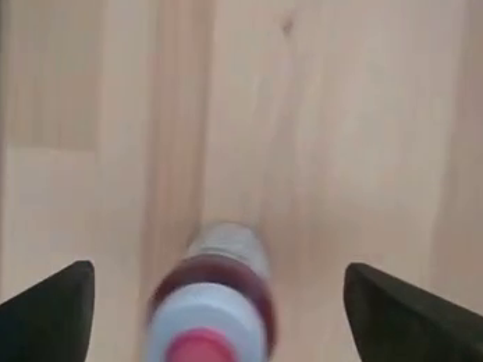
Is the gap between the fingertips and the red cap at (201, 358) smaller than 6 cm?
Yes.
